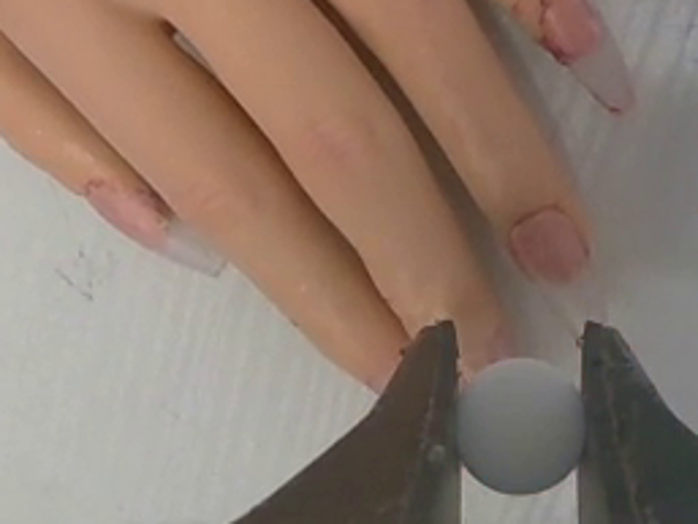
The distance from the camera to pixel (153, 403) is 20.0 cm.
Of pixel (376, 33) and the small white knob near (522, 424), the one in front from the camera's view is the small white knob near (522, 424).
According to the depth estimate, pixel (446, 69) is 15.0 cm from the camera.
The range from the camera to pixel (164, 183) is 16.3 cm.
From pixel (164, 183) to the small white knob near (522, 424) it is 7.0 cm.
